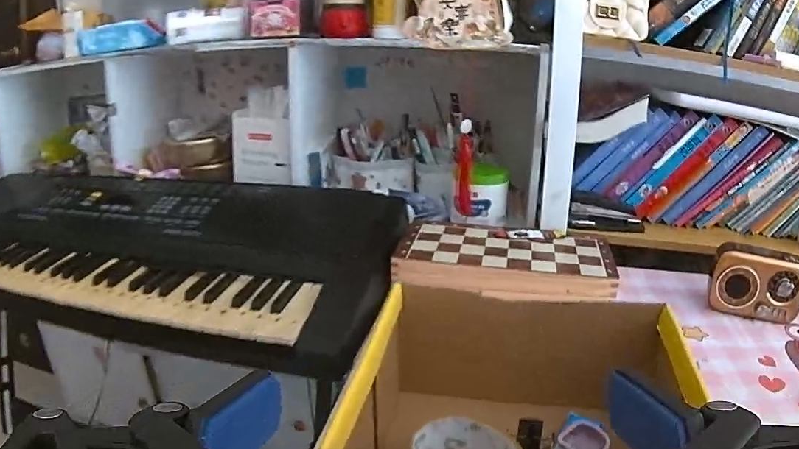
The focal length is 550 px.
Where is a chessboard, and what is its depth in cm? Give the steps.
Pixel: (508, 250)
Edge pixels: (394, 254), (617, 269)
Size in pixels = sqrt((617 - 394)**2 + (269 - 254)**2) = 224 px
True size ~ 28.7 cm
Distance from the camera = focal length * true size / size in pixels = 550 * 28.7 / 224 = 70.5 cm
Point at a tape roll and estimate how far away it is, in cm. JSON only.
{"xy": [463, 442], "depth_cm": 41.3}
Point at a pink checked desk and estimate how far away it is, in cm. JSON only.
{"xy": [751, 361], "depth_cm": 56.8}
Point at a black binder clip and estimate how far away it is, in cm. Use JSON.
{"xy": [530, 434], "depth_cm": 41.1}
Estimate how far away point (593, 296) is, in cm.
67.1
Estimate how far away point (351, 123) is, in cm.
100.6
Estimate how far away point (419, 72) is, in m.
1.025
